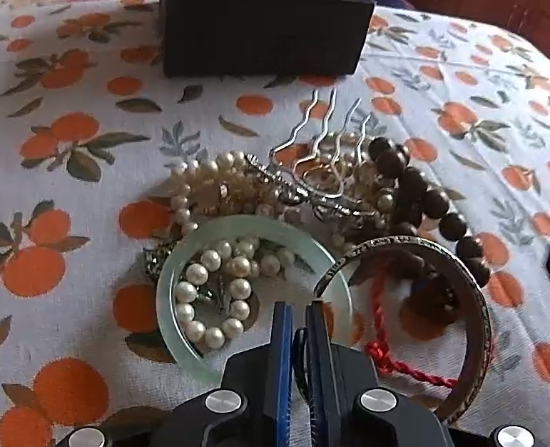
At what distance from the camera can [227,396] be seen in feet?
0.27

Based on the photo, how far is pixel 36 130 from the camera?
20.7 centimetres

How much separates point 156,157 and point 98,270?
0.07 meters

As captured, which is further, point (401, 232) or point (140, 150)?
point (140, 150)

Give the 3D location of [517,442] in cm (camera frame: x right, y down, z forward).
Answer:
(4.3, 4.0, 6.3)

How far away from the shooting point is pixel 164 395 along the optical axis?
13.6cm

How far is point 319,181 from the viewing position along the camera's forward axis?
0.21m

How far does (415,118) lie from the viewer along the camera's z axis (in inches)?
10.49

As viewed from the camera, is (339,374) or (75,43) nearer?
(339,374)

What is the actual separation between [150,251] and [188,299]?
0.03m

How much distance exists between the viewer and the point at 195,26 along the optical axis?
22.8 centimetres

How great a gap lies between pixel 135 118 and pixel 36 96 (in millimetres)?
69

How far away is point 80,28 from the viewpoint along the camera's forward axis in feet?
0.93

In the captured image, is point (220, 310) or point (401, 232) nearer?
point (220, 310)

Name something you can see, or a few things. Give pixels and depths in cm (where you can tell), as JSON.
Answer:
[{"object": "pale jade bangle", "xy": [165, 300]}, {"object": "pearl strand", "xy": [222, 284]}, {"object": "red cord", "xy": [389, 365]}, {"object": "open black box", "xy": [257, 34], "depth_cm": 24.2}, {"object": "silver bangle", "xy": [479, 327]}, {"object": "metal hair fork", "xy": [322, 134], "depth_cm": 23.7}]

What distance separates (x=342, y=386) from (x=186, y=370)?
6.5 centimetres

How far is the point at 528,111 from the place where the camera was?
310 millimetres

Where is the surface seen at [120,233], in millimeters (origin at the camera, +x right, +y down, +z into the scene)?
(-65, 4, 175)
